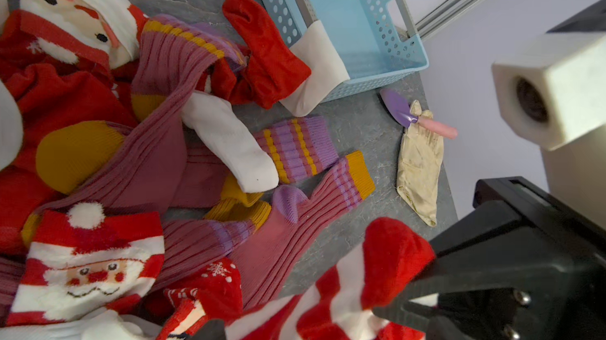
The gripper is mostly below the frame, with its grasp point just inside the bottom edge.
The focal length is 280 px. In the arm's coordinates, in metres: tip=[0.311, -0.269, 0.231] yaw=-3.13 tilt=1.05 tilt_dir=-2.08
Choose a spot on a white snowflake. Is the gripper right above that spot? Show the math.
White snowflake: at (217, 269)
Spot straight below the gripper: (189, 316)
Offset right in the image: about 0.025 m
Offset up in the image: about 0.033 m
Image right, in the arm's axes = (cos(yaw), sin(yaw)) = (cos(-3.13), sin(-3.13)) = (-1.000, -0.012)
Image up, in the arm's axes = (-sin(yaw), cos(yaw)) = (0.012, -1.000)
Move = offset right * image right + offset up * image up = 0.025 * (-1.000, -0.012) + 0.033 * (0.012, -1.000) = (-0.025, -0.033) m
Goal = tip + move = (0.311, -0.269) + (-0.025, -0.033) = (0.286, -0.302) m
Distance to move = sqrt((-0.025)^2 + (-0.033)^2) = 0.041 m
Lined up (within 0.02 m)? 0.041 >= 0.02, so no
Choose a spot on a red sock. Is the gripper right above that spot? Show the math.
Red sock: at (274, 73)
Spot straight below the gripper: (189, 316)
Offset right in the image: about 0.057 m
Offset up in the image: about 0.238 m
Image right, in the arm's axes = (cos(yaw), sin(yaw)) = (cos(-3.13), sin(-3.13)) = (-1.000, -0.012)
Image up, in the arm's axes = (-sin(yaw), cos(yaw)) = (0.012, -1.000)
Move = offset right * image right + offset up * image up = 0.057 * (-1.000, -0.012) + 0.238 * (0.012, -1.000) = (-0.054, -0.239) m
Goal = tip + move = (0.311, -0.269) + (-0.054, -0.239) = (0.257, -0.508) m
Distance to move = sqrt((-0.054)^2 + (-0.239)^2) = 0.245 m
Lined up (within 0.02 m)? 0.245 >= 0.02, so no
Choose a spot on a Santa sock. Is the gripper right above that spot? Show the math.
Santa sock: at (93, 258)
Spot straight below the gripper: (189, 316)
Offset right in the image: about -0.062 m
Offset up in the image: about 0.038 m
Image right, in the arm's axes = (cos(yaw), sin(yaw)) = (cos(-3.13), sin(-3.13)) = (-1.000, -0.012)
Image up, in the arm's axes = (-sin(yaw), cos(yaw)) = (0.012, -1.000)
Move = offset right * image right + offset up * image up = -0.062 * (-1.000, -0.012) + 0.038 * (0.012, -1.000) = (0.062, -0.037) m
Goal = tip + move = (0.311, -0.269) + (0.062, -0.037) = (0.373, -0.306) m
Distance to move = sqrt(0.062^2 + (-0.037)^2) = 0.072 m
Lined up (within 0.02 m)? 0.072 >= 0.02, so no
